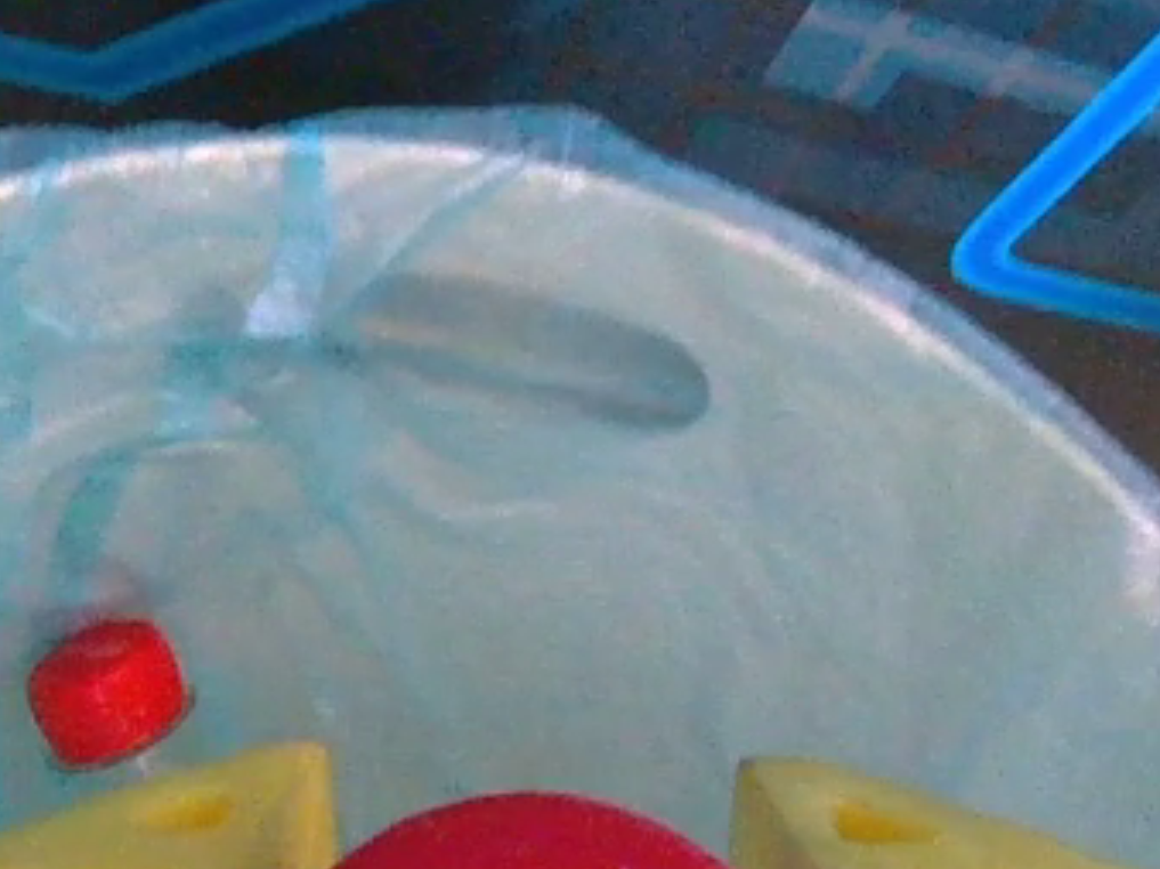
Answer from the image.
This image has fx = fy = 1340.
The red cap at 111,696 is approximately 1.1 inches in width.
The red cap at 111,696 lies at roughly 10.5 inches from the camera.
